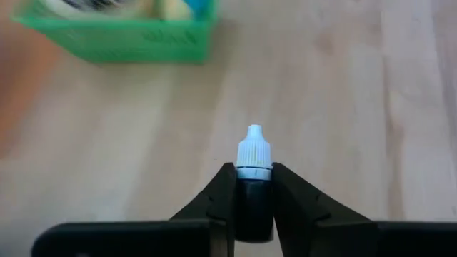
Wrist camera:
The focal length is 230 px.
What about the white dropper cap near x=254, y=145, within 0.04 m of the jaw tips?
yes
